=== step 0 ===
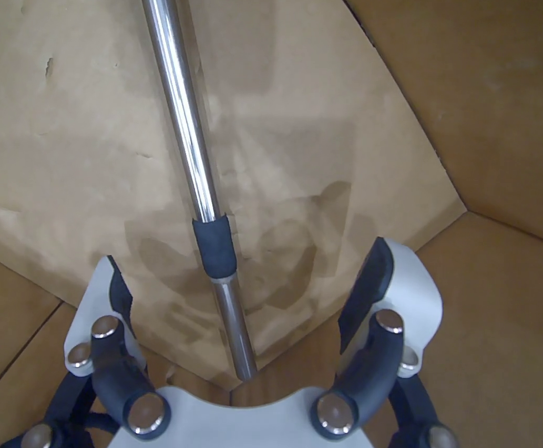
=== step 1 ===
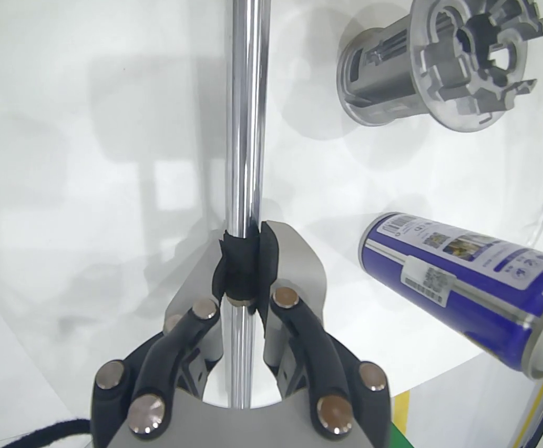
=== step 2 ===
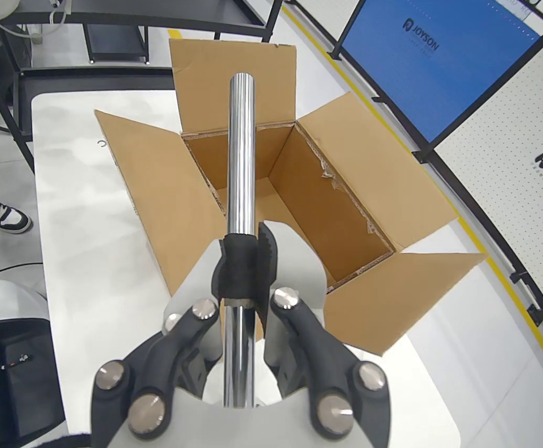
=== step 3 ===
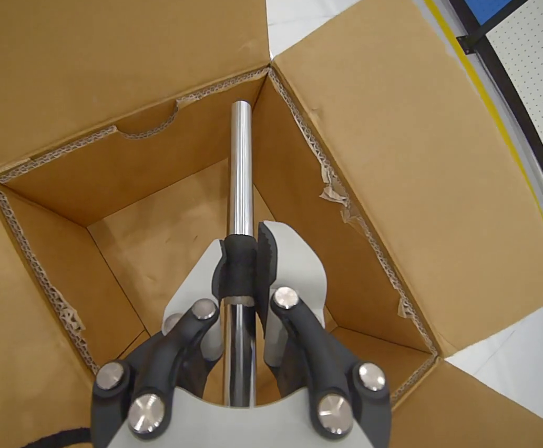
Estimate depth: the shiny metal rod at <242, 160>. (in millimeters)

151 mm

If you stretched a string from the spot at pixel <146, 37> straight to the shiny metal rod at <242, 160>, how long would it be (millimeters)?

109 mm

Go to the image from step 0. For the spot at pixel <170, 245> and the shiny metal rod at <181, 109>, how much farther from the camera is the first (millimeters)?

36 mm

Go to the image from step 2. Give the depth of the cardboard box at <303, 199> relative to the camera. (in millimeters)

518 mm

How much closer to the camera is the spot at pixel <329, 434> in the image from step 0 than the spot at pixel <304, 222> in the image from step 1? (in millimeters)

91 mm

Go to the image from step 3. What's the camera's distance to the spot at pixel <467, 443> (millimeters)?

164 mm

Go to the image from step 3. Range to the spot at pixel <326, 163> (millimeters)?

230 mm

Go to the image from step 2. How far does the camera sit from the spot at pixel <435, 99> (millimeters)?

1981 mm

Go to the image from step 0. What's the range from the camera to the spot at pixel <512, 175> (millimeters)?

118 mm

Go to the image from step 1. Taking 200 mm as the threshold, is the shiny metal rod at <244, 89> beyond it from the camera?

no

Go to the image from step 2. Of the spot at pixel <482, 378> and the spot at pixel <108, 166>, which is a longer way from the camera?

the spot at pixel <482, 378>

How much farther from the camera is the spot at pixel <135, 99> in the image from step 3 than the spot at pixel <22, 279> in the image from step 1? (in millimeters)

66 mm

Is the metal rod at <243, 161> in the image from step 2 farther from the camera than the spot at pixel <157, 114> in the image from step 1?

yes

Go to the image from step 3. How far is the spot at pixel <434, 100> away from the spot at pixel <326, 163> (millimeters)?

99 mm

